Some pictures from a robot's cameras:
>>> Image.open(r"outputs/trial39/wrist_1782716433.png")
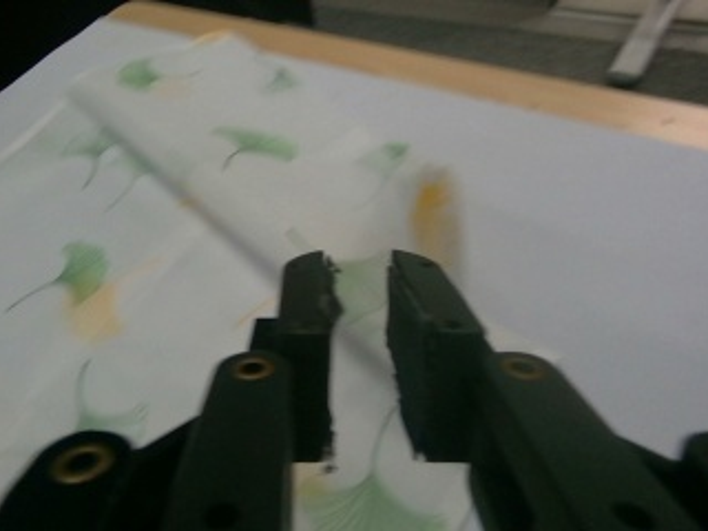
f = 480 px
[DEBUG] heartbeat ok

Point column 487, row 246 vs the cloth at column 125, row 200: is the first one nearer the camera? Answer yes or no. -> Yes.
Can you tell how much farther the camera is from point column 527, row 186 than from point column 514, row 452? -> 21 centimeters.
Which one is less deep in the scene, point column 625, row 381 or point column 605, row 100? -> Point column 625, row 381.
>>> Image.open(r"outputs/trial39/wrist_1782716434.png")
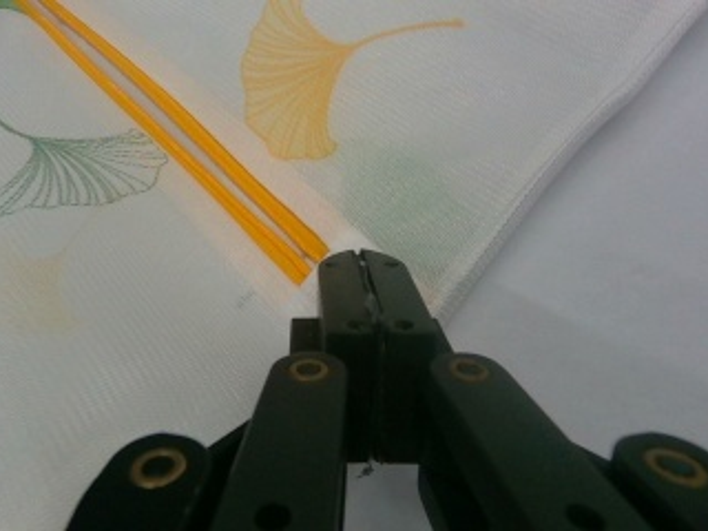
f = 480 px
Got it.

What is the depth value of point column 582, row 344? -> 10 centimeters.
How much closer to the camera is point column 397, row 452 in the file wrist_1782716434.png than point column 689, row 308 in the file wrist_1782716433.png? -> 15 centimeters.
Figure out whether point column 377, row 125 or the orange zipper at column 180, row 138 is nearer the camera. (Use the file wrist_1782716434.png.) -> Point column 377, row 125.
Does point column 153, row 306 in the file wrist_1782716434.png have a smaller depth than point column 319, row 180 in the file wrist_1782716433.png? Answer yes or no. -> Yes.
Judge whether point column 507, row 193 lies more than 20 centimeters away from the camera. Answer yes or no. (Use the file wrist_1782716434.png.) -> No.
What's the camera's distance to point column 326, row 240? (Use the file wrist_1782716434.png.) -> 11 centimeters.
